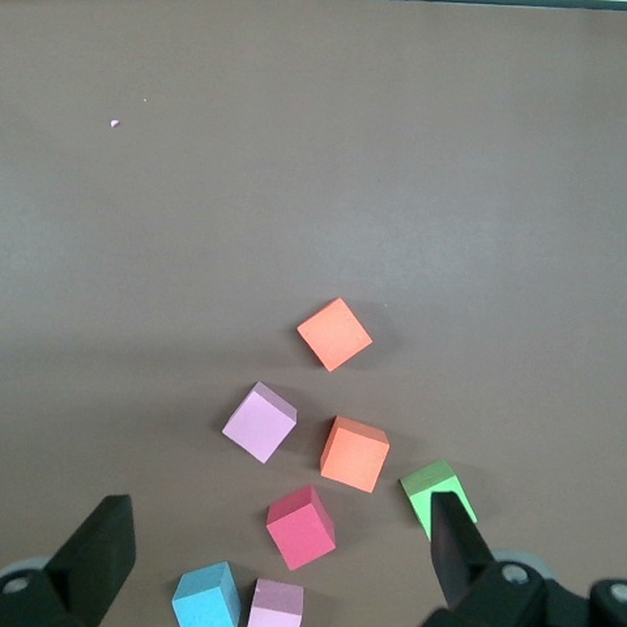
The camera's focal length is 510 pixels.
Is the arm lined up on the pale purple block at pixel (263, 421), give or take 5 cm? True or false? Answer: False
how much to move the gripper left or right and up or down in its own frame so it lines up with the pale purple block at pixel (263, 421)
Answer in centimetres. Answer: 4.4 cm left; 10.1 cm down
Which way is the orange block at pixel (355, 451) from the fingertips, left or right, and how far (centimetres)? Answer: 5.8 cm right
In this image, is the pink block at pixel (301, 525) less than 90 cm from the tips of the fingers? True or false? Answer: True
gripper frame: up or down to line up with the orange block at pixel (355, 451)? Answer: Down
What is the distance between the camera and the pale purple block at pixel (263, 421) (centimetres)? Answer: 55.6 cm
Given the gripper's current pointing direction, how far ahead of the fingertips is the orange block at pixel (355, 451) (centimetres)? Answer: 38.3 cm
